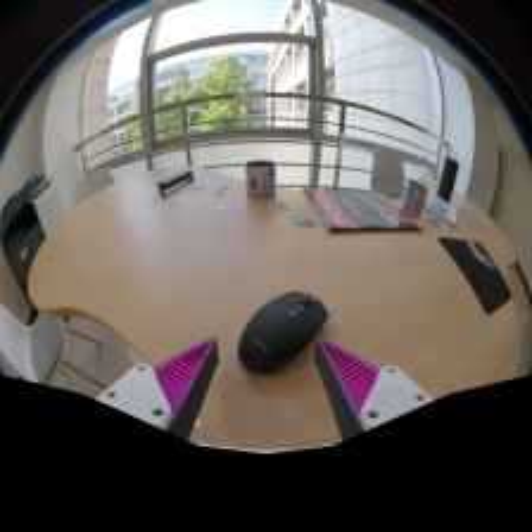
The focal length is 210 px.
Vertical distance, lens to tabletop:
8.2 inches
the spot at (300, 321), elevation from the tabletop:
1.3 inches
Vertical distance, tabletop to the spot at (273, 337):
1.4 inches
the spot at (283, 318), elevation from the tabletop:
1.5 inches
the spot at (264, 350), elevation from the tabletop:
1.3 inches
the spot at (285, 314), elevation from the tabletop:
1.5 inches
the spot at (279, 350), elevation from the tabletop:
1.2 inches
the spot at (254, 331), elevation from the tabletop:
1.4 inches
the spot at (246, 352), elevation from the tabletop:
1.0 inches
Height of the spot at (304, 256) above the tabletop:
0.0 inches
